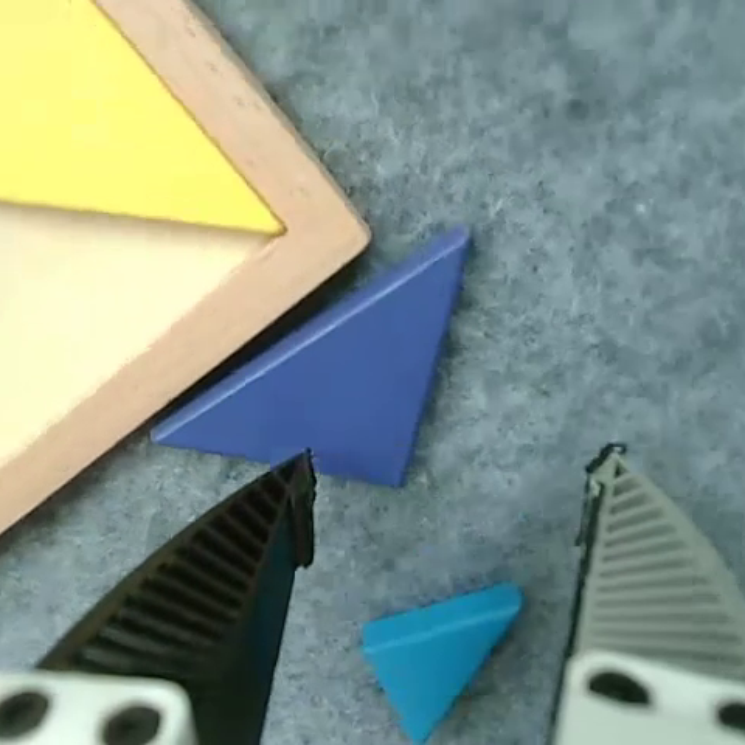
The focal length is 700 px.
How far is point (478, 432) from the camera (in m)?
0.131
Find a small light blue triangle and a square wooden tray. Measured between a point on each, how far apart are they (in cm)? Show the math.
Small light blue triangle: pixel (438, 654), depth ~ 14.4 cm
Square wooden tray: pixel (322, 233), depth ~ 10.9 cm
Offset in the image plane ~ 8.3 cm
Depth offset = 14.4 - 10.9 = 3.5 cm
Total distance = sqrt(offset in the image plane**2 + depth offset**2) = sqrt(8.3**2 + 3.5**2) = 9.0 cm
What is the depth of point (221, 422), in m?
0.125
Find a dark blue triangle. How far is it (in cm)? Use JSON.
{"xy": [337, 390], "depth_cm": 12.1}
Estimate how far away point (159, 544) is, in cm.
14.5
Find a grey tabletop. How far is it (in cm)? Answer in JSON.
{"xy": [655, 187], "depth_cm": 11.2}
